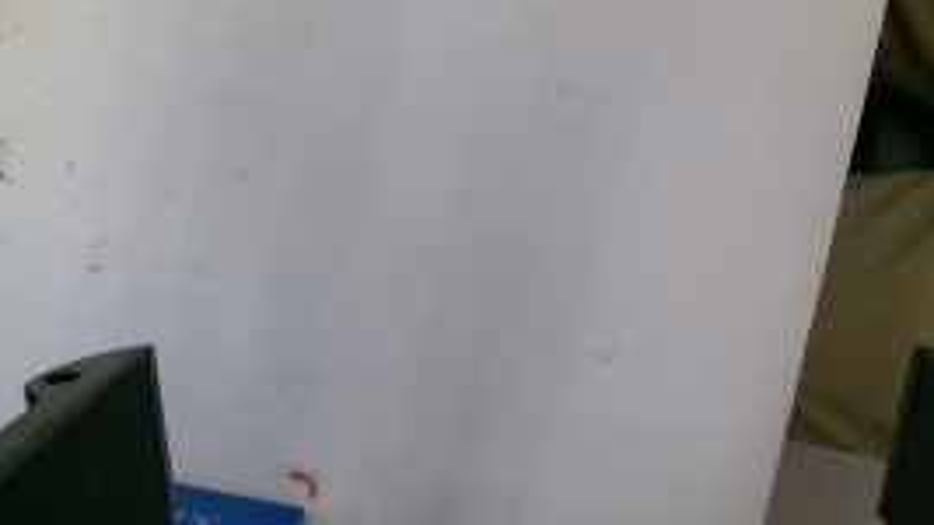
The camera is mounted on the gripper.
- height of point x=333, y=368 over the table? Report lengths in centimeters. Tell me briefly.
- Point x=333, y=368 is 0.0cm above the table.
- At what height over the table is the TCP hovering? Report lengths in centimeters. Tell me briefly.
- The fingertips are 12.3cm off the table.
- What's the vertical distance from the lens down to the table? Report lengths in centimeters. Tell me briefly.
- The lens's height over the table is 23.5cm.
